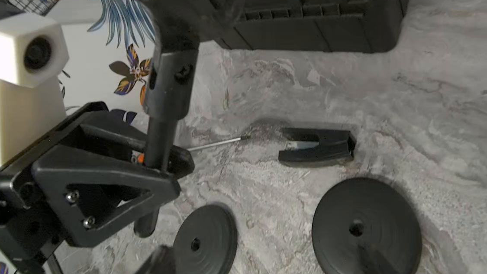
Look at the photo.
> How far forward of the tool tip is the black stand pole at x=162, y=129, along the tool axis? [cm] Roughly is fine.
About 8 centimetres.
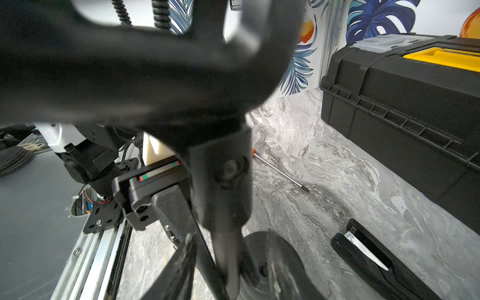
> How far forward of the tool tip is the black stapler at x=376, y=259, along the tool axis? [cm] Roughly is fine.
About 8 centimetres.
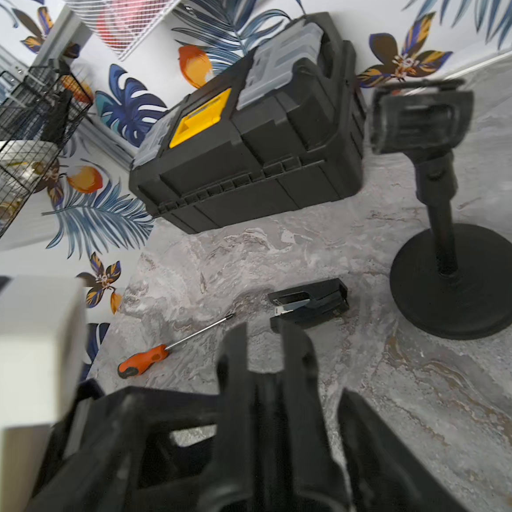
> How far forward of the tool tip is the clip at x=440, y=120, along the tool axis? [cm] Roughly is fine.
About 11 centimetres.
